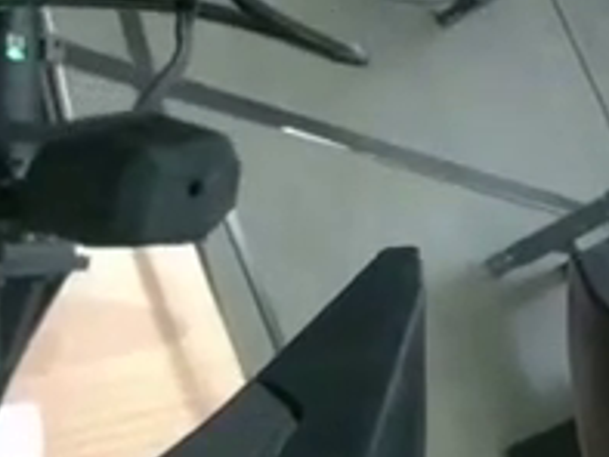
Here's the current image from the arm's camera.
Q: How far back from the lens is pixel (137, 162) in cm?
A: 29.6 centimeters.
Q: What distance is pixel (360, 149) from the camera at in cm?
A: 311.3 centimeters.
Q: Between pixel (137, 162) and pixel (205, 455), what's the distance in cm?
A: 23.5 centimeters.
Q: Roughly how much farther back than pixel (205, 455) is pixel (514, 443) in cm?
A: 293.8 centimeters.
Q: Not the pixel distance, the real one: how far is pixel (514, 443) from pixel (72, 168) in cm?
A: 286.3 centimeters.
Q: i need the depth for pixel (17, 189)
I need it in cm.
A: 32.9 centimeters.
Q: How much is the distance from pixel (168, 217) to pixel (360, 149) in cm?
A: 282.3 centimeters.
